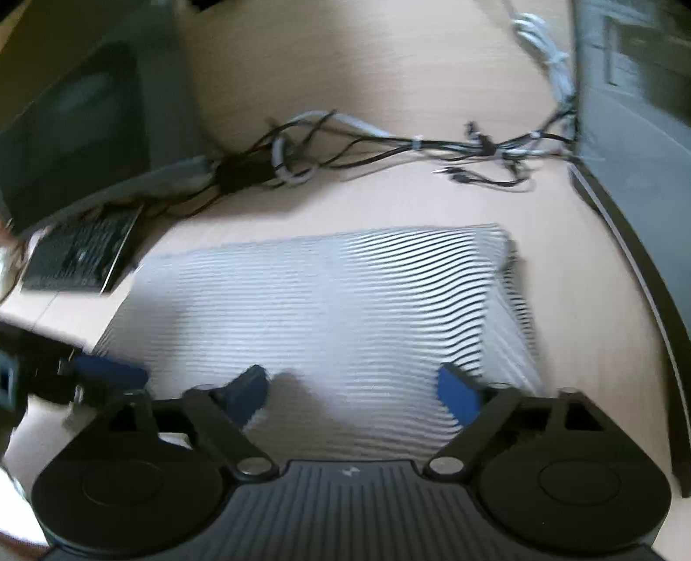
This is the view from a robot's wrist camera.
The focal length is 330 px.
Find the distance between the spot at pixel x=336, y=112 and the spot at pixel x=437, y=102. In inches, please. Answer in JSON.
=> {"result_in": 5.1}
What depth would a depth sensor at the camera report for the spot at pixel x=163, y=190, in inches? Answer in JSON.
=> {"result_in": 17.8}
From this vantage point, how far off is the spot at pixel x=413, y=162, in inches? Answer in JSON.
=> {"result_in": 15.6}
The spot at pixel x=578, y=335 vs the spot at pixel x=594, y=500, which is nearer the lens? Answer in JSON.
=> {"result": "spot at pixel x=594, y=500"}
